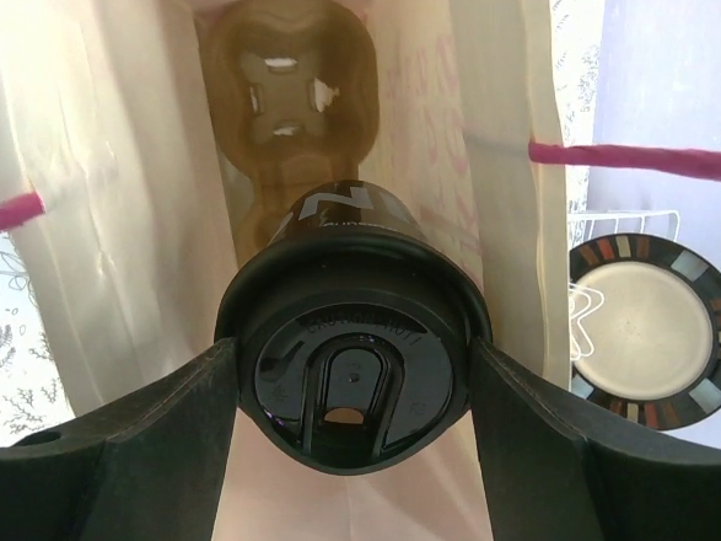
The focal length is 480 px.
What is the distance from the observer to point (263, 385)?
14.3cm

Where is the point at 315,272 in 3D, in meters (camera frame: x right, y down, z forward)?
(-0.013, 0.001, 0.136)

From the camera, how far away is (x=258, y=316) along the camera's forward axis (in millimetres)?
136

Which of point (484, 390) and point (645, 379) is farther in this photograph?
point (645, 379)

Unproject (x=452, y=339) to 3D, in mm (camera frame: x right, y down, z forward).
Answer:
(26, 20, 136)

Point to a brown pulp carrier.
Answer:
(281,84)

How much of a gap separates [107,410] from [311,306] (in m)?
0.057

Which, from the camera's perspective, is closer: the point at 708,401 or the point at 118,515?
the point at 118,515

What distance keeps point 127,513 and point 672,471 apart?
70 millimetres

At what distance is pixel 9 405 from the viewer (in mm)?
316

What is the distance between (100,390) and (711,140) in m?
0.633

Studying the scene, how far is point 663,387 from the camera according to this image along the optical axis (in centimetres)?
52.5

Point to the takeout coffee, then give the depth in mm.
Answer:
(349,353), 139 mm

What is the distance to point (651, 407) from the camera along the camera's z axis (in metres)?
0.531

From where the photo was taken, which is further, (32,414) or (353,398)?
(32,414)

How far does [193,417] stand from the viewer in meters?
0.096

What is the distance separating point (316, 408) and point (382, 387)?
2.2 cm

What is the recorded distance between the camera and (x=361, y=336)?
137mm

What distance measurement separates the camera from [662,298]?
20.41 inches
